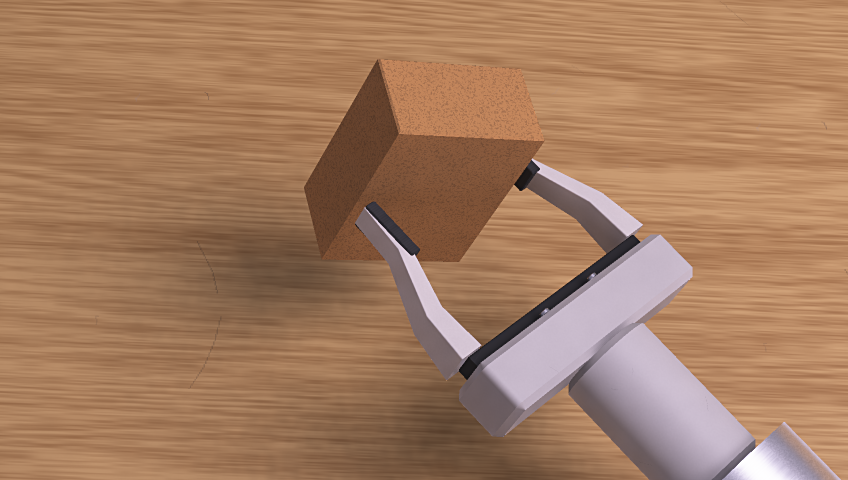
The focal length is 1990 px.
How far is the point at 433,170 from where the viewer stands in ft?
2.743

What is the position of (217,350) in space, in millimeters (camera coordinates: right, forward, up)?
(-97, 939, -52)

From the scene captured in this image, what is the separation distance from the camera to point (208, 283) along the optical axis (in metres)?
0.959

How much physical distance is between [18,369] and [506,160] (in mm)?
256

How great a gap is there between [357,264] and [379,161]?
15.5cm

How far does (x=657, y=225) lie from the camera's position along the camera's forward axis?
997 mm

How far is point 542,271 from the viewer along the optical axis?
0.977 m

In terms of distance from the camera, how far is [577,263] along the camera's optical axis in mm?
981

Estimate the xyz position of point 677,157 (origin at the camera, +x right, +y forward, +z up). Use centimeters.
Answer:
(13.0, 102.1, 4.2)

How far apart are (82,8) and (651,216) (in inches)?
12.44

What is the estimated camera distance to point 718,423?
0.817 m

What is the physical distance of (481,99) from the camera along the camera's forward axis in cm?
83.6

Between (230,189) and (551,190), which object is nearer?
(551,190)

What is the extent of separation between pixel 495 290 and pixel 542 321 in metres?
0.147

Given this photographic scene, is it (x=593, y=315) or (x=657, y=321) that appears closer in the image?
(x=593, y=315)

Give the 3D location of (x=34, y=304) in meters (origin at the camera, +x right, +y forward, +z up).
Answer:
(-0.185, 0.945, -0.031)

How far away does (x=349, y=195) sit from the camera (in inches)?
33.44

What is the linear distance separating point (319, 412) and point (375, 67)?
0.182 m

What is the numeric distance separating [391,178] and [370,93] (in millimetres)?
37

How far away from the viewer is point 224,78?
3.367ft
